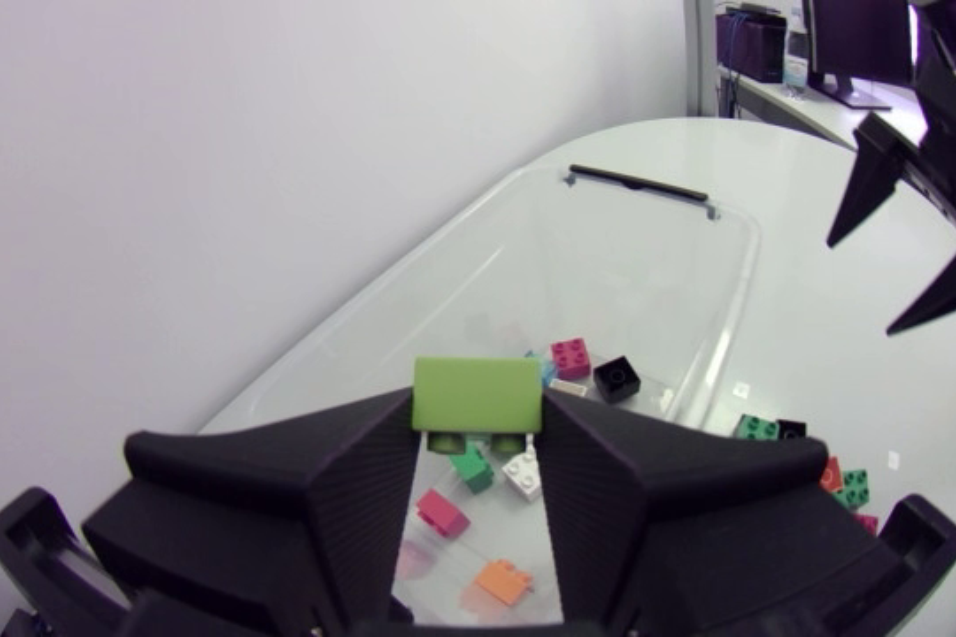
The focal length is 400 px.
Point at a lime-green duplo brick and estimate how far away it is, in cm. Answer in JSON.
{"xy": [477, 393], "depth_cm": 9.1}
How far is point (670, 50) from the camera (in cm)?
102.9
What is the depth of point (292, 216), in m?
0.43
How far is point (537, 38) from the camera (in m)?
0.62
